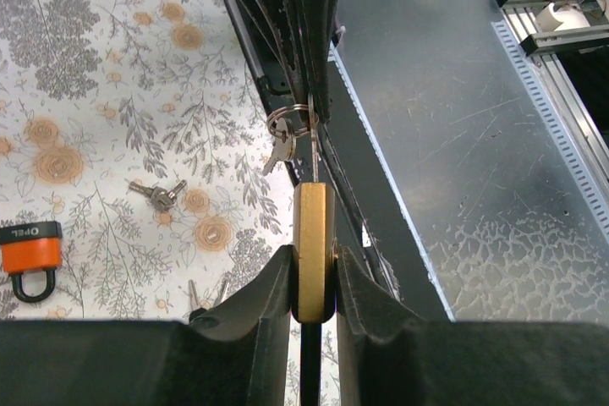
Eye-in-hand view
Q1. Give me the longest visible dimension of the orange padlock located at 28,241. Round it. Spell it out.
A1. Seven centimetres

Q2. what is distance of the orange padlock located at 28,241 to the camera
Round it. Spell it out.
A2. Thirty-three centimetres

